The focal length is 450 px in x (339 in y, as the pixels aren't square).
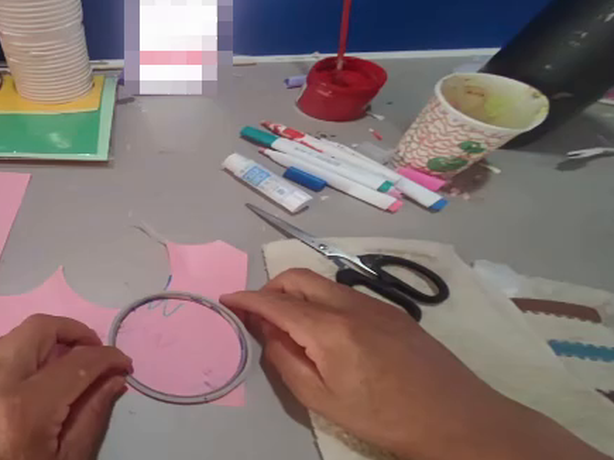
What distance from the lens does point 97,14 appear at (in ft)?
1.093

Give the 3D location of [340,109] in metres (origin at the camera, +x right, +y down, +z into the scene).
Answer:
(0.027, -0.142, 0.446)

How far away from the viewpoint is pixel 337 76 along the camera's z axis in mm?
437

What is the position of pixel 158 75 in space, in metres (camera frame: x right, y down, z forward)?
(-0.135, -0.204, 0.424)

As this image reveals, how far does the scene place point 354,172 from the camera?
390mm

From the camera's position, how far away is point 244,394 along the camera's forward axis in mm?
271

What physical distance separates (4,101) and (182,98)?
169 mm

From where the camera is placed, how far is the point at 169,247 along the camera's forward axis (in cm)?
31.0

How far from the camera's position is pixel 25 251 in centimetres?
27.2

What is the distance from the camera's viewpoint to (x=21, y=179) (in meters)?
0.305

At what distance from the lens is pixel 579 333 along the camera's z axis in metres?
0.360

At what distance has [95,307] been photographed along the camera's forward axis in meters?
0.264

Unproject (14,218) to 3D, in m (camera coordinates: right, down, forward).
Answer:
(-0.204, -0.009, 0.284)

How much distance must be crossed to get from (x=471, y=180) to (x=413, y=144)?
0.070m

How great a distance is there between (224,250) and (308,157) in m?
0.134
